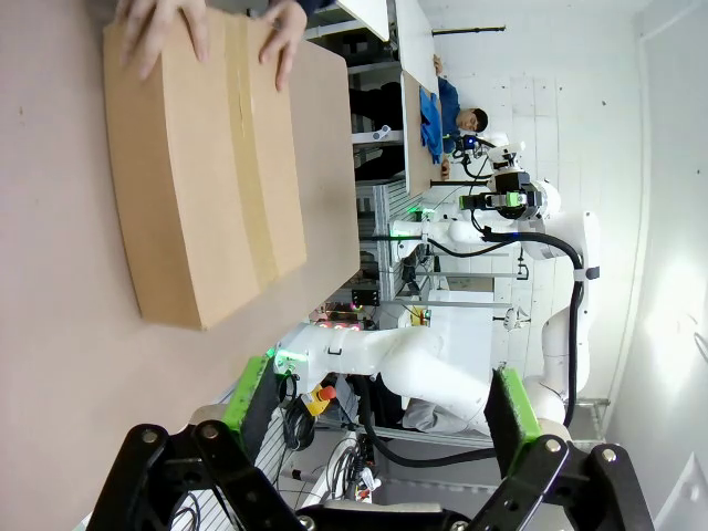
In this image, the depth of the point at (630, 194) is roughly 2.707 m.
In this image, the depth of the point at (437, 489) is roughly 2.747 m.
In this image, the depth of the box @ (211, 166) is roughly 0.405 m.
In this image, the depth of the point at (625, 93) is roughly 2.509 m.
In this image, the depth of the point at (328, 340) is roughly 0.949 m.
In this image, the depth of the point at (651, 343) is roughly 2.540 m.
